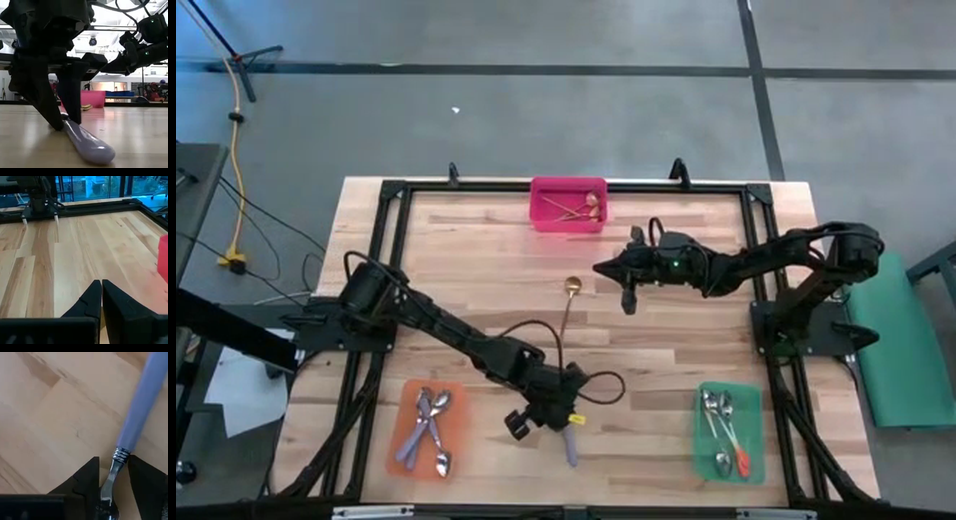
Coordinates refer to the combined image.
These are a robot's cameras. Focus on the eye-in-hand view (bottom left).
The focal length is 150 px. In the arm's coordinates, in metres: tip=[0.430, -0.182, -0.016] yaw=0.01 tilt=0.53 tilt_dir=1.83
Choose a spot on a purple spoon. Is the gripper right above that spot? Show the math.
Purple spoon: at (135, 426)
Going straight down, the gripper lands at: (116, 463)
Offset right in the image ≈ 0.013 m
Offset up in the image ≈ 0.022 m
Image right, in the arm's axes = (cos(yaw), sin(yaw)) = (cos(0.01), sin(0.01)) = (1.000, 0.010)
Image up, in the arm's axes = (-sin(yaw), cos(yaw)) = (-0.010, 1.000)
Move = offset right × image right + offset up × image up = 0.013 × (1.000, 0.010) + 0.022 × (-0.010, 1.000) = (0.013, 0.022) m
New position = tip + move = (0.430, -0.182) + (0.013, 0.022) = (0.443, -0.160) m
Distance to move = √(0.013² + 0.022²) = 0.026 m
Lined up (within 0.02 m)? 0.026 ≥ 0.02, so no
